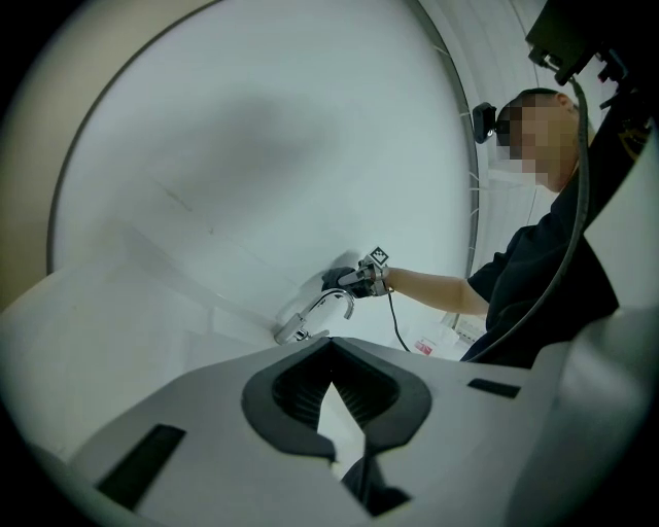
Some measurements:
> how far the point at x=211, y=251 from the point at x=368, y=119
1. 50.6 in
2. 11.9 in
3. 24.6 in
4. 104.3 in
3
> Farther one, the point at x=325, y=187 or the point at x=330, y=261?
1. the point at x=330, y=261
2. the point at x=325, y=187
1
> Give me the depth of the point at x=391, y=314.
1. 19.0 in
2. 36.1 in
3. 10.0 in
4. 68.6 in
2
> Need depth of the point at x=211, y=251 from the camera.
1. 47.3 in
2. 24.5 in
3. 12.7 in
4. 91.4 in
3
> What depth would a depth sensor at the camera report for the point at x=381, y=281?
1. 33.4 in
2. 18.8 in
2
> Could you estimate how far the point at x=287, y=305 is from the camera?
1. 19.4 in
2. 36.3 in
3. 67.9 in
1
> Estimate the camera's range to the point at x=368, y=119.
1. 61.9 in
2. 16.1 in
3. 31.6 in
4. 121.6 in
2
